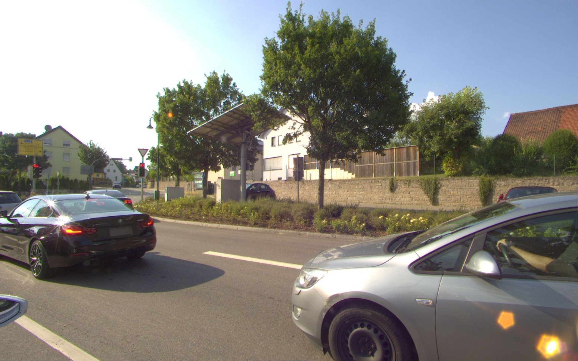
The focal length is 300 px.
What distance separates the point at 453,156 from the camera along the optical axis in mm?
21671

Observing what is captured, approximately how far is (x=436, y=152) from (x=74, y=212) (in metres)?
21.2

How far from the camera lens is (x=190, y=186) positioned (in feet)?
155

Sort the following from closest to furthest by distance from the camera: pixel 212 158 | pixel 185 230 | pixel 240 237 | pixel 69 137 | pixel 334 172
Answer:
pixel 240 237 → pixel 185 230 → pixel 212 158 → pixel 334 172 → pixel 69 137

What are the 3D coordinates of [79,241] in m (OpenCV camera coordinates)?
(-3.39, 0.86, 4.78)

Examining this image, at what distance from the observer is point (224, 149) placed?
20.5 metres

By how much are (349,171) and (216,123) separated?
61.7ft

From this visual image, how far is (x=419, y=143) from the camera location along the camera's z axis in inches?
892

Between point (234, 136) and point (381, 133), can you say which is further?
point (234, 136)

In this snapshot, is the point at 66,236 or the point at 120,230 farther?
the point at 120,230

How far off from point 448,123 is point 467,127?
1.20m

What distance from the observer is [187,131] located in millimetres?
17638

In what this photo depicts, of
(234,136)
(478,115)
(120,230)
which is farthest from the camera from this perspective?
(478,115)

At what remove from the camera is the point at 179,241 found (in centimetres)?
852

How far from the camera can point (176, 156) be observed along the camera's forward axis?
17097mm

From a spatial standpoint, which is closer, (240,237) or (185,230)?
(240,237)

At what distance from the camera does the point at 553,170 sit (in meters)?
17.9

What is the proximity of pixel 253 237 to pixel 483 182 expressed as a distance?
1665 centimetres

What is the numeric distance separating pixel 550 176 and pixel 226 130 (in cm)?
1892

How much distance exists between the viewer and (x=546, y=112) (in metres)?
34.9

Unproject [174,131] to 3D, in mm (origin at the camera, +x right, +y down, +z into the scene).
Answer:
(-6440, -2924, 16547)

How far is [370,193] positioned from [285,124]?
15187 millimetres

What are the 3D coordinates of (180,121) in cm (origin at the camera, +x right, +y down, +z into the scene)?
(-613, -352, 1667)
